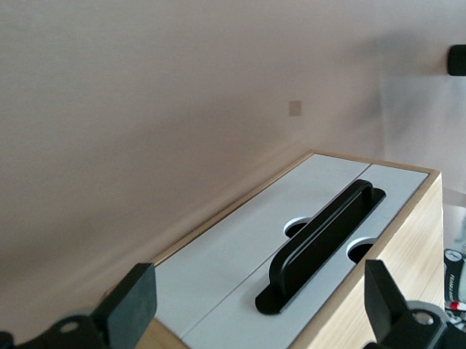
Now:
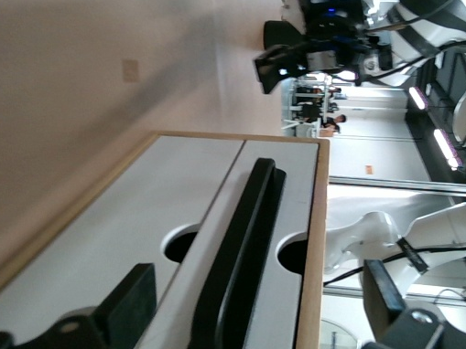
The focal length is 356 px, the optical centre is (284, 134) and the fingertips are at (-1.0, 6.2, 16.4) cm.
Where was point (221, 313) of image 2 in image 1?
[284, 264]
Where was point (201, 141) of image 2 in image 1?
[340, 161]
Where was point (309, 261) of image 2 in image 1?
[366, 257]
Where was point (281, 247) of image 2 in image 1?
[355, 244]
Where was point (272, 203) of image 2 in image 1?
[362, 213]
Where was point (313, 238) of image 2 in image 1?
[378, 244]
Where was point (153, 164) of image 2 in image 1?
[301, 174]
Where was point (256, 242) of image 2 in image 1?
[335, 236]
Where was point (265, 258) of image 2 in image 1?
[337, 247]
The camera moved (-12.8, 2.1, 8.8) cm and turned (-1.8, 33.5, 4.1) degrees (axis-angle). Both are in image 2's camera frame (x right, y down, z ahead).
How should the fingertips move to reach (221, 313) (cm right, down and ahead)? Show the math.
In image 1: (284, 264)
Lens distortion: small
Without the rotation = (284, 264) rotated by (1.8, -33.5, -4.1) degrees = (62, 282)
Shift in x = 62 - 221 = -159 px
Pixels from centre = 62 - 284 = -222 px
Depth = (focal length * move right - pixels from centre * move ahead) / shift = (356 * (-12.8) - (-222) * 8.8) / (-159) = (-4556.8 - (-1953.6)) / (-159) = -2603.2 / (-159) = 16.4 cm
Right of the camera = (x - centre x) * depth / focal length = (221 - 284) * 16.4 / 356 = -2.9 cm
Down from the camera = (y - centre y) * depth / focal length = (313 - 134) * 16.4 / 356 = 8.2 cm
Offset = (right, down, depth) - fingertips = (-2.9, 8.2, 16.4) - (-1.0, 6.2, 16.4) = (-1.9, 2.0, 0.0) cm
If I closed now, would that point be between the fingertips? no
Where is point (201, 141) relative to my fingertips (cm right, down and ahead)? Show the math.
In image 1: (340, 161)
Lens distortion: small
Without the rotation = (340, 161) rotated by (1.8, -33.5, -4.1) degrees = (123, 155)
Shift in x = 123 - 201 = -78 px
Pixels from centre = 123 - 284 = -161 px
Depth = (focal length * move right - pixels from centre * move ahead) / shift = (356 * (-12.8) - (-161) * 8.8) / (-78) = (-4556.8 - (-1416.8)) / (-78) = -3140 / (-78) = 40.3 cm
Right of the camera = (x - centre x) * depth / focal length = (201 - 284) * 40.3 / 356 = -9.4 cm
Down from the camera = (y - centre y) * depth / focal length = (141 - 134) * 40.3 / 356 = 0.8 cm
Offset = (right, down, depth) - fingertips = (-9.4, 0.8, 40.3) - (-1.0, 6.2, 16.4) = (-8.4, -5.4, 23.9) cm
If I closed now, would that point be between the fingertips? no
